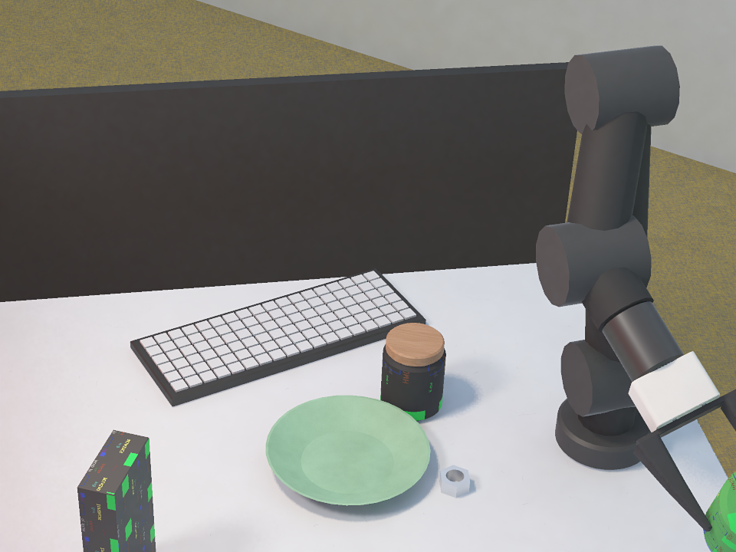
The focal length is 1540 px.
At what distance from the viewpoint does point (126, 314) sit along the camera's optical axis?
6.557ft

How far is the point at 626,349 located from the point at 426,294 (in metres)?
0.528

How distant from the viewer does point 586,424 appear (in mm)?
1790

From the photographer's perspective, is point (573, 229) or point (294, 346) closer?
point (573, 229)

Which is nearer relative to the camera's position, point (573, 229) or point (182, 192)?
point (573, 229)

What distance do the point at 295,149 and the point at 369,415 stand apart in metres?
0.535

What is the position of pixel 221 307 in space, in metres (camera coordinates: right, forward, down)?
(-0.192, 2.020, 0.041)

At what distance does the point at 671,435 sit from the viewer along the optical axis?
1.842 m

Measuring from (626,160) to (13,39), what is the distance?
329.7 cm

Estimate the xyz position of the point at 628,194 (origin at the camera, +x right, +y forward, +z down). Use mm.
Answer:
(273, 1609, -86)

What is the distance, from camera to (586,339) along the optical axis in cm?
175.2

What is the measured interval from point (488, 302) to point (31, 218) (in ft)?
2.211

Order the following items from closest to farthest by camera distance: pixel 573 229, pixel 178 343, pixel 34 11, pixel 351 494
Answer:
pixel 573 229 → pixel 351 494 → pixel 178 343 → pixel 34 11

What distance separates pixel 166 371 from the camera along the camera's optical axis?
1.879m

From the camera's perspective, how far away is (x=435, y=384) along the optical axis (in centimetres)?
181.9

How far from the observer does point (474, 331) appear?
6.551 feet

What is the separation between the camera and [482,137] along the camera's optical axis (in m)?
2.265
